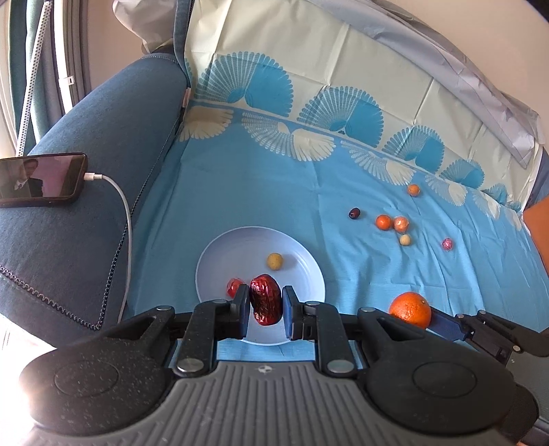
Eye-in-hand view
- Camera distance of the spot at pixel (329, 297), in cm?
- Estimated at 40.2 cm.
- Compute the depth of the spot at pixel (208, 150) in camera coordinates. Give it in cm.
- The depth is 56.1 cm.
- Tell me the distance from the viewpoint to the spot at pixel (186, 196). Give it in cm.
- About 45.2 cm from the camera.
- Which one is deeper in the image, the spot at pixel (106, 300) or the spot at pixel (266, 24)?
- It would be the spot at pixel (266, 24).
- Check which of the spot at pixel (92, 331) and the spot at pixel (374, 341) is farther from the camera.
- The spot at pixel (92, 331) lies farther out.
